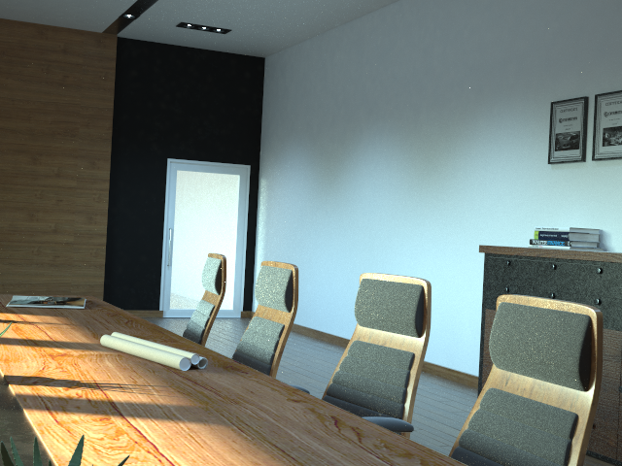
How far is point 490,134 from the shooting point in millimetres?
7414

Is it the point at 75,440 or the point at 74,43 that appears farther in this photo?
the point at 74,43

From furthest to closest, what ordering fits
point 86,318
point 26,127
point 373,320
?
point 26,127, point 86,318, point 373,320

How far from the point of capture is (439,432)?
5631 mm

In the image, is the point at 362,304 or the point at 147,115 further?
the point at 147,115

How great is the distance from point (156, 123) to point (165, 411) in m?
9.77

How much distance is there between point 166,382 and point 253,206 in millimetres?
9686

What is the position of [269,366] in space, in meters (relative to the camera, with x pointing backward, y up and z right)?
(-3.62, -0.56, -0.17)

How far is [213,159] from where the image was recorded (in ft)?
39.2

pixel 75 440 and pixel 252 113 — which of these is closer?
pixel 75 440

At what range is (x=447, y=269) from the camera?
7.90 metres

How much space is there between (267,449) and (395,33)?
7633mm

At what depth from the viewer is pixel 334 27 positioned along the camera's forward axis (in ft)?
33.6

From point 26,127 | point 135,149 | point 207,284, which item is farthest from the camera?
point 135,149

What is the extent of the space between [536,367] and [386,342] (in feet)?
3.27

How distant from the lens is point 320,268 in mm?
10311

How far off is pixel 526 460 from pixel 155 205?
9.88m

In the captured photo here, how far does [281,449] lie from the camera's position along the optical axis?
6.05ft

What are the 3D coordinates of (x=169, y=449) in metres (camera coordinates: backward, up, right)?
(-1.80, -0.45, -0.29)

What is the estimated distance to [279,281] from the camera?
376cm

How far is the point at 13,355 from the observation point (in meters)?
2.89

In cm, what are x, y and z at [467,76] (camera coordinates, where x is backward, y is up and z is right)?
(-775, 141, 141)

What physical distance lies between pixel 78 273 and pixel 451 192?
5416 mm
